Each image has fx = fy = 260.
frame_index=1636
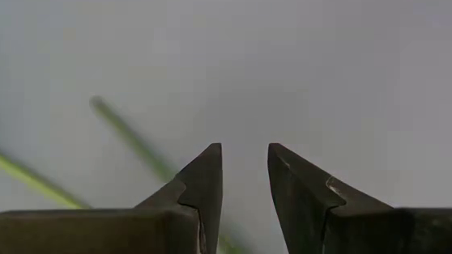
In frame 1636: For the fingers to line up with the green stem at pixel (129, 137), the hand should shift 6.9 cm left.
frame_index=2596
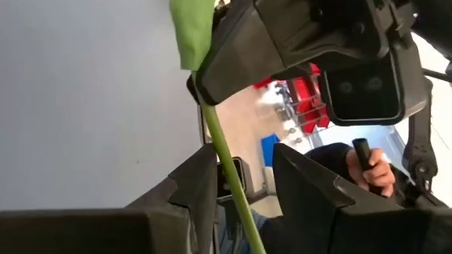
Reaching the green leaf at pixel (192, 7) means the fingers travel 2.0 cm left, 5.8 cm up and 0.2 cm forward.
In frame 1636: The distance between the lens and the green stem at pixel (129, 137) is 16.8 cm.
